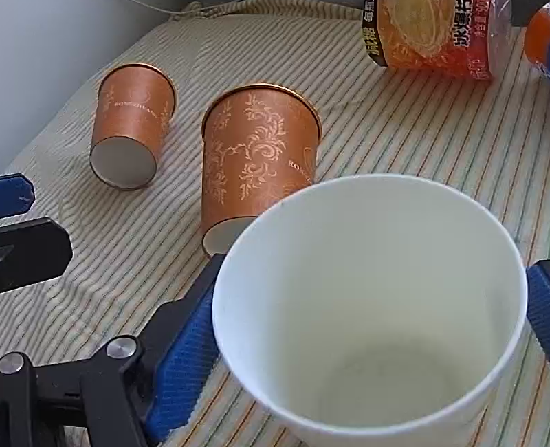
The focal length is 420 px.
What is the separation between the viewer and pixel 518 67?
0.866ft

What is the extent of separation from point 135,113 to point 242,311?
0.22 metres

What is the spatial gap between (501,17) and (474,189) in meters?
0.13

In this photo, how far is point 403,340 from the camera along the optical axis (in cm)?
15.4

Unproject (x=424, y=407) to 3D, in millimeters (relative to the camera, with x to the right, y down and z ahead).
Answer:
(52, 72, 143)

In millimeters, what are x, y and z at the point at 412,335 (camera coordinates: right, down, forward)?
(50, 44, 150)

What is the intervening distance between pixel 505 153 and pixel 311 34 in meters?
0.24

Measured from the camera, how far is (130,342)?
8.6cm

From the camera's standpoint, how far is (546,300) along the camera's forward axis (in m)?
0.09

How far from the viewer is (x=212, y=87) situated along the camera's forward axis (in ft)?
1.24

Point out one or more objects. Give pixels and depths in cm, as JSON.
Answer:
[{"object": "white cup", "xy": [377, 320], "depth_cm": 14.9}, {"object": "larger orange cup", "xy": [256, 161], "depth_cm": 19.5}, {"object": "smaller orange cup", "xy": [130, 135], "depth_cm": 27.5}]

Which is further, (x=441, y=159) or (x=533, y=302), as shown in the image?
(x=441, y=159)

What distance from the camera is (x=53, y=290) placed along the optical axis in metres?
0.27

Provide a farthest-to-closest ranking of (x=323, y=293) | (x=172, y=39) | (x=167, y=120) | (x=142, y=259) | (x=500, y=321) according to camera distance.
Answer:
(x=172, y=39), (x=167, y=120), (x=142, y=259), (x=323, y=293), (x=500, y=321)

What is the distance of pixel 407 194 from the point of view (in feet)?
0.37

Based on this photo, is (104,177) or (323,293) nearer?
(323,293)

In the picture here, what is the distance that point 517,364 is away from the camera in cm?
14.7

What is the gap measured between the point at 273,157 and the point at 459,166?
4.35 inches
